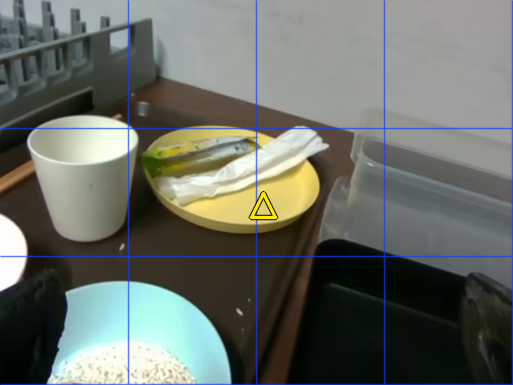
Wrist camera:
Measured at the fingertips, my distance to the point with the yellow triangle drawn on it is 31.1 centimetres.
